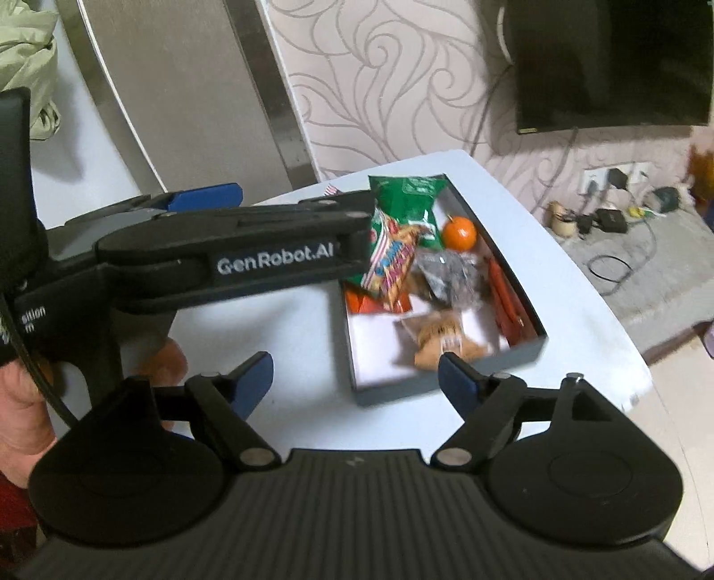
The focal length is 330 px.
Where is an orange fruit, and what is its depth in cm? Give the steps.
Pixel: (460, 232)
Endpoints: (442, 229), (477, 238)
Span in the image = √((477 - 442)² + (238 - 229)²) = 36 px
Actual span ≈ 4.2 cm
Depth = focal length · actual span / span in the image = 330 · 4.2 / 36 = 38.5 cm
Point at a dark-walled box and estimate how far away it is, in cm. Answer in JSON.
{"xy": [417, 383], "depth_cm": 26.1}
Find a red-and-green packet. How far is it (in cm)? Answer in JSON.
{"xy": [391, 259], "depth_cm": 30.5}
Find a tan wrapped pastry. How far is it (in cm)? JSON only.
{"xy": [442, 339], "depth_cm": 26.4}
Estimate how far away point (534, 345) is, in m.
0.247
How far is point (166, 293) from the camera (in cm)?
7.5
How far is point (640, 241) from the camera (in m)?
0.743
